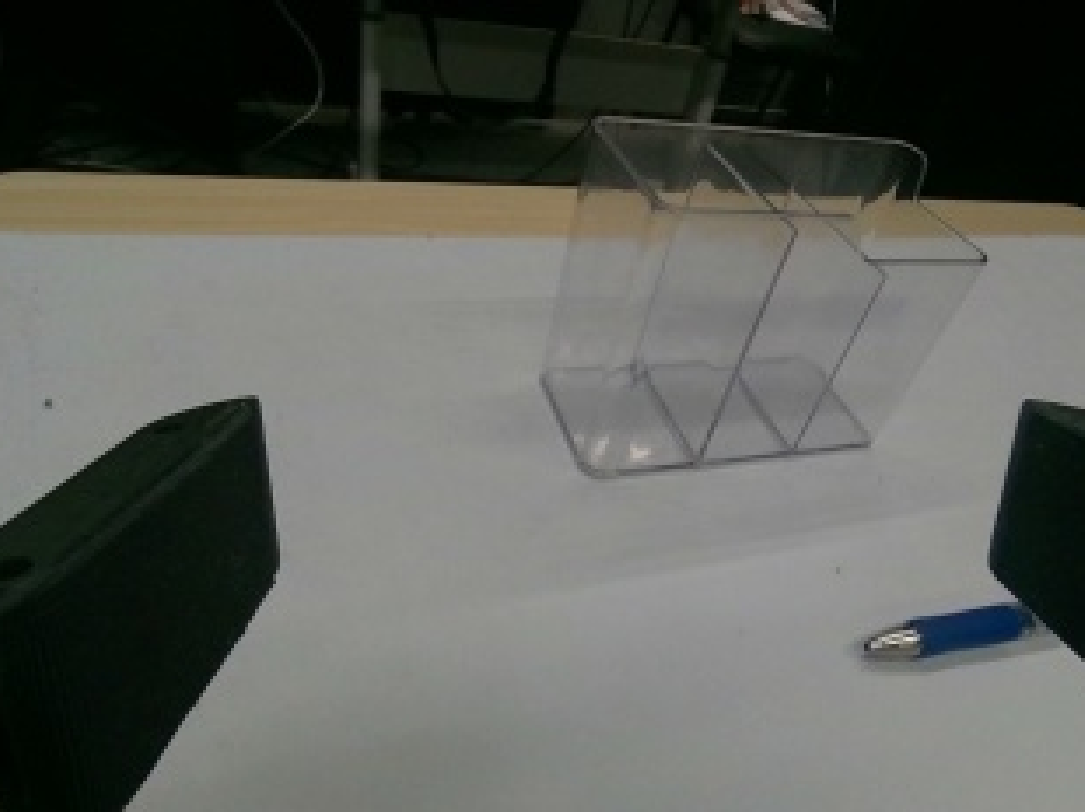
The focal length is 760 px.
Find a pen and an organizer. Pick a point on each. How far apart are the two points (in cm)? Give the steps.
Pen: pixel (988, 624), depth ≈ 23.1 cm
Organizer: pixel (768, 281), depth ≈ 22.1 cm
Gap in the image plane ≈ 12.5 cm
Depth gap = 23.1 − 22.1 = 1.0 cm
Total distance = √(gap in the image plane² + depth gap²) = √(12.5² + 1.0²) = 12.5 cm
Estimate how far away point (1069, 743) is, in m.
0.217
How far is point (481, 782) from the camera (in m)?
0.180
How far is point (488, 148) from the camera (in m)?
1.906
